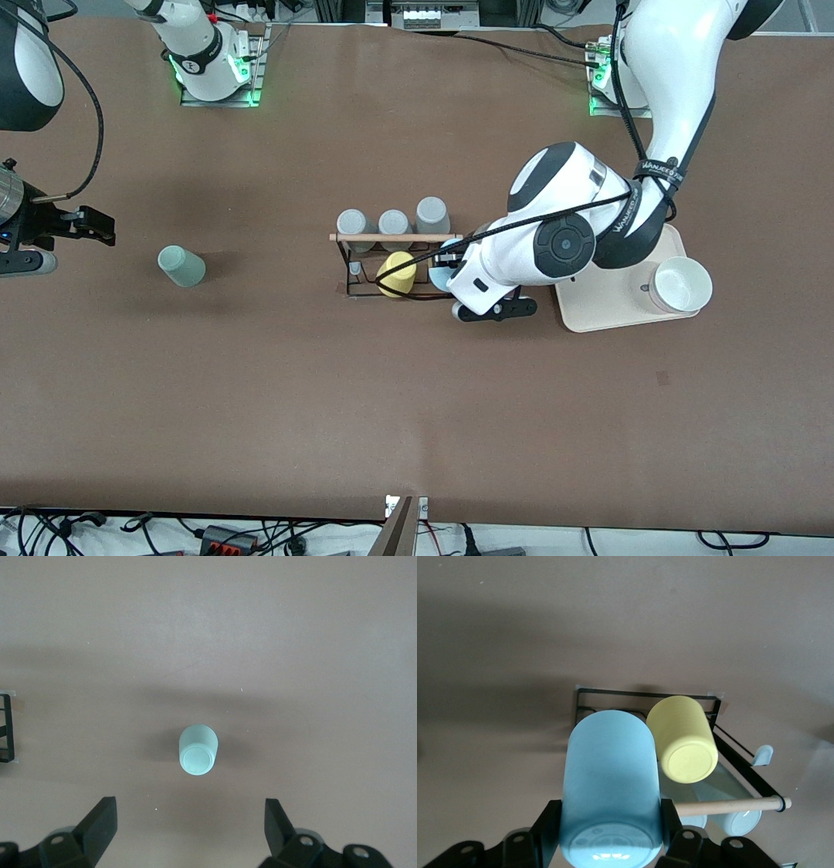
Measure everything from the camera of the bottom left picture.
**Distance from the end of the fingers to the pale mint-green cup at (198, 749), please. No need to be exact.**
24 cm

